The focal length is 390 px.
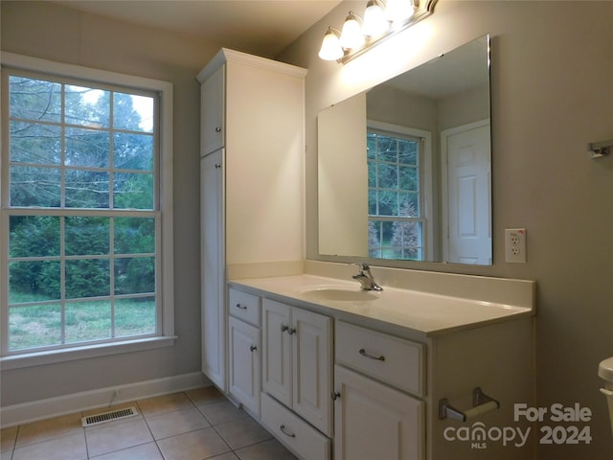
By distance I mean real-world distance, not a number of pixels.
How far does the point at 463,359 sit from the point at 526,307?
381mm

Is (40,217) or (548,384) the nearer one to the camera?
(548,384)

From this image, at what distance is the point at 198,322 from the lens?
8.93 feet

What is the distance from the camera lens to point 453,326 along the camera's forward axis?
44.3 inches

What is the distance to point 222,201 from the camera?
2312 millimetres

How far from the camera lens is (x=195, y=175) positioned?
2.70 m

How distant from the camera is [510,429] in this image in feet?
4.30

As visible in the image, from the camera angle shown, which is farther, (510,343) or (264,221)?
(264,221)

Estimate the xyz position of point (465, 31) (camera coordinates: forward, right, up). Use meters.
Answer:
(1.59, 0.65, 0.82)

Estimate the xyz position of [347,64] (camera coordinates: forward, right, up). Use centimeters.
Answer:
(221, 23, 95)

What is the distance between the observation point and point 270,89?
2.44 m

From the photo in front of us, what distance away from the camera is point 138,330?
2572mm

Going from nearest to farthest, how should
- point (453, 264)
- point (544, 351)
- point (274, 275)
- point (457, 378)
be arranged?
point (457, 378), point (544, 351), point (453, 264), point (274, 275)

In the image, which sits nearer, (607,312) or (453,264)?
(607,312)

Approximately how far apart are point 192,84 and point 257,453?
232cm

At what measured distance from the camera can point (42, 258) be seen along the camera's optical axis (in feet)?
7.50

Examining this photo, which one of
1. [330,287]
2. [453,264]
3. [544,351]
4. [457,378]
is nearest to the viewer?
[457,378]

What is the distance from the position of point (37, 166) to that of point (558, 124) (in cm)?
263

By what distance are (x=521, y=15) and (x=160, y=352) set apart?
8.72 ft

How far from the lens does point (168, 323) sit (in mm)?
2602

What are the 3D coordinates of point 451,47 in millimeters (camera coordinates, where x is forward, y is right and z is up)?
(1639, 616, 775)

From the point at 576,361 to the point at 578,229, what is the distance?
1.43 feet

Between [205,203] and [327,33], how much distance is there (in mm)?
1294
